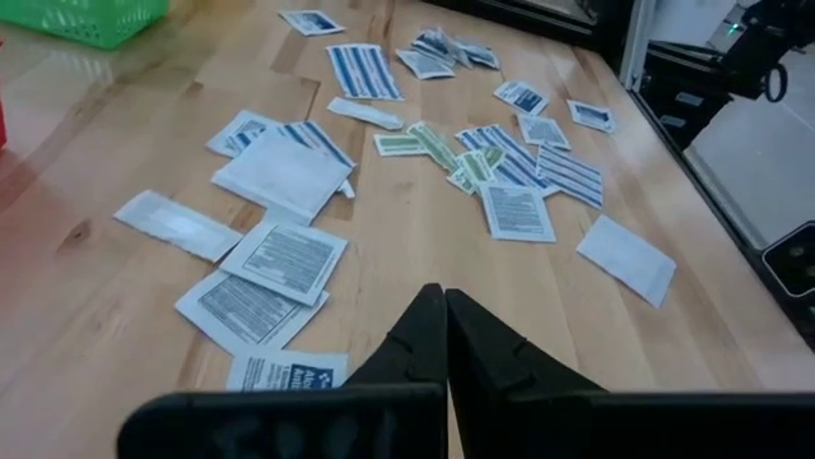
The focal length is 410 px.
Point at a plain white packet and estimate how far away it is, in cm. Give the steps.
Pixel: (154, 214)
Endpoints: (128, 202), (229, 249)
Apparent size = √((229 − 128)² + (249 − 202)²) = 111 px
Real size ≈ 6.0 cm
Depth = focal length × real size / apparent size = 410 × 6.0 / 111 = 22.2 cm
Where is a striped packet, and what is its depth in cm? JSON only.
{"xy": [366, 80], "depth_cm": 36.3}
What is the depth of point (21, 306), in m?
0.166
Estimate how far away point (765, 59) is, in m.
0.613
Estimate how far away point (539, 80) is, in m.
0.468
